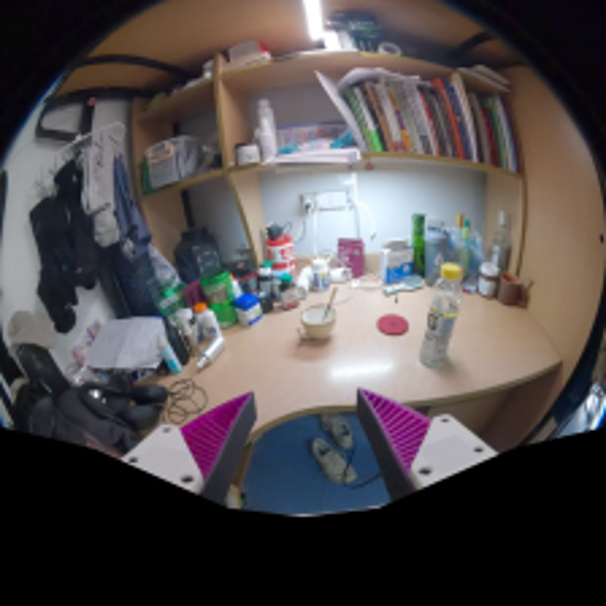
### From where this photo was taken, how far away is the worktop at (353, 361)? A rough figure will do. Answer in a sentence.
It's about 541 millimetres away.

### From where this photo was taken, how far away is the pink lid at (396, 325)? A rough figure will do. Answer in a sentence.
It's about 629 millimetres away.

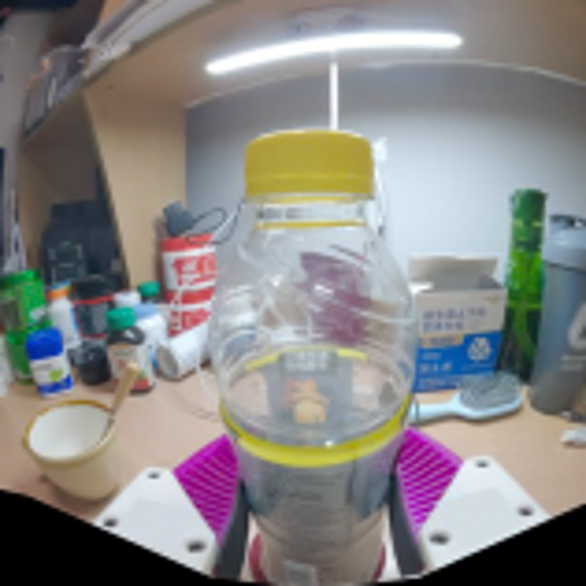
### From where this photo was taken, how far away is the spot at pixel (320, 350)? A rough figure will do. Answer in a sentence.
It's about 69 millimetres away.

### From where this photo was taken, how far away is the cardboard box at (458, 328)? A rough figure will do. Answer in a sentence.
It's about 337 millimetres away.

